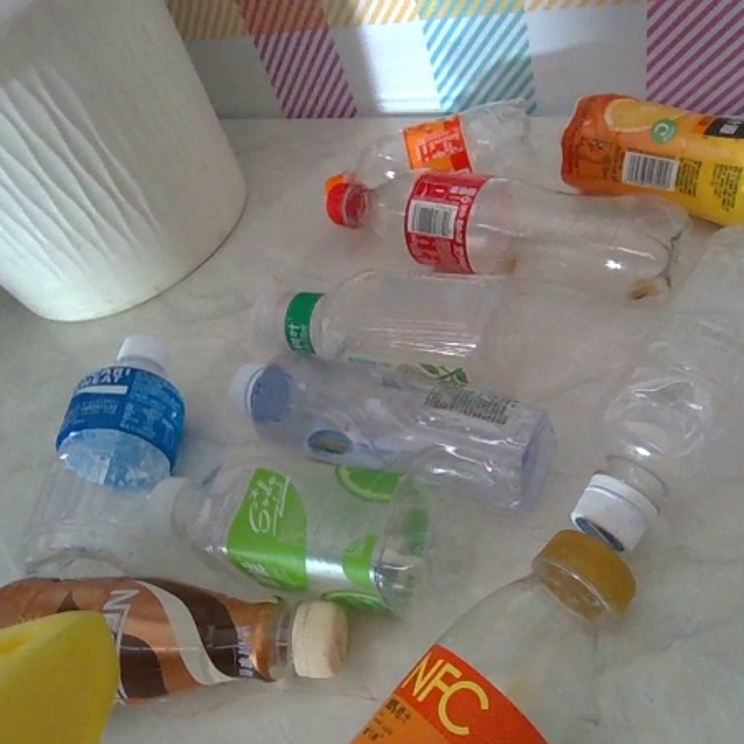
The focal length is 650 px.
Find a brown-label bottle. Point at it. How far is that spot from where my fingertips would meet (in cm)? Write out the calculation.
Where the fingertips would meet: pixel (436, 642), depth ≈ 9.3 cm
Brown-label bottle: pixel (152, 637), depth ≈ 27.5 cm
Forward = object depth − fingertip depth = 27.5 − 9.3 = 18.2 cm
Right of the fingertips ≈ -11.8 cm
Down from the fingertips ≈ 6.7 cm
Total distance = √(forward² + right² + down²) = √(18.2² + (-11.8)² + 6.7²) = 22.7 cm
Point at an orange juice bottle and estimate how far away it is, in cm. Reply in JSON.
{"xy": [715, 157], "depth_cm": 36.1}
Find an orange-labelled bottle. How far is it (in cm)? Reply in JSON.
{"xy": [469, 728], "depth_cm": 21.6}
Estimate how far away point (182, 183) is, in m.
0.481
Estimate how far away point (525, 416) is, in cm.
29.4
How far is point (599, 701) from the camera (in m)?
0.262
